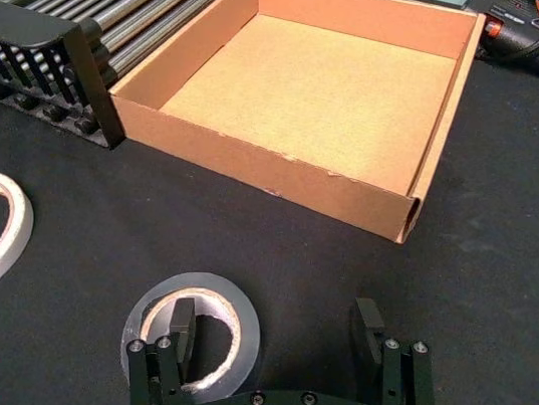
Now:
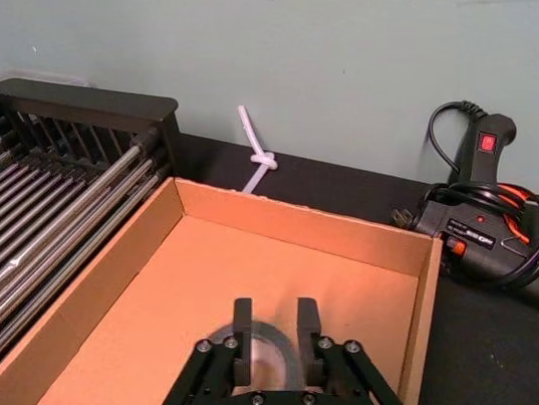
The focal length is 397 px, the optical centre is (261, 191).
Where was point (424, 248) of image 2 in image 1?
[468, 26]
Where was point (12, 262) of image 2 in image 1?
out of view
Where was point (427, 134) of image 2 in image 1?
out of view
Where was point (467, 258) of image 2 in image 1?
[500, 35]
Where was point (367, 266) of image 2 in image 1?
[415, 51]
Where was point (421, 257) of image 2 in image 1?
[463, 36]
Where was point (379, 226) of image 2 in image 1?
[433, 7]
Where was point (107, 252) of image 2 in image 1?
[208, 12]
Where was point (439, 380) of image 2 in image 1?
[467, 113]
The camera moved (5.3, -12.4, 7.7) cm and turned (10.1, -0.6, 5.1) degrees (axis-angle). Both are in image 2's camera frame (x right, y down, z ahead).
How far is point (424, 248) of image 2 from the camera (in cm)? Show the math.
Match in image 1: (468, 26)
Lens distortion: small
With the camera's turn undone = (468, 26) rotated by (-10.1, 0.6, -5.1) degrees = (449, 86)
Shift in y = 86 - 248 = -162 px
Pixels from centre = 86 - 191 = -105 px
Depth = (focal length * move down - pixels from centre * move ahead) / shift = (397 * (-12.4) - (-105) * 7.7) / (-162) = (-4922.8 - (-808.5)) / (-162) = -4114.3 / (-162) = 25.4 cm
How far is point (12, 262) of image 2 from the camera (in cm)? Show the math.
Match in image 1: out of view, so can't triangulate
Depth: about 21.3 cm
